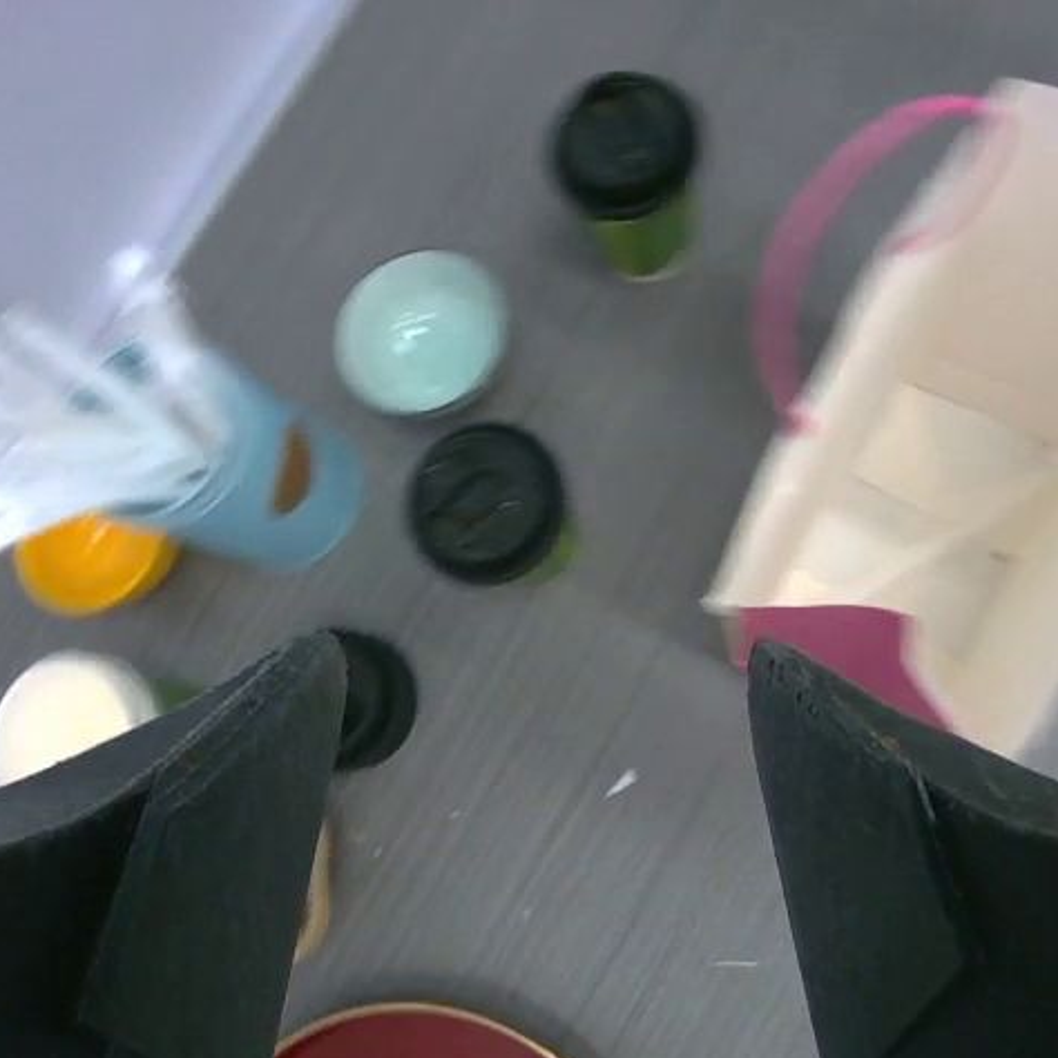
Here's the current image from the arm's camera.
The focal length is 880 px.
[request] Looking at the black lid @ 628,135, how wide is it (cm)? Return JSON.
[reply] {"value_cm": 8.0}
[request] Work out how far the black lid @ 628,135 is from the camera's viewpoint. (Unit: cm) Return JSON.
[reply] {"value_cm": 48.5}
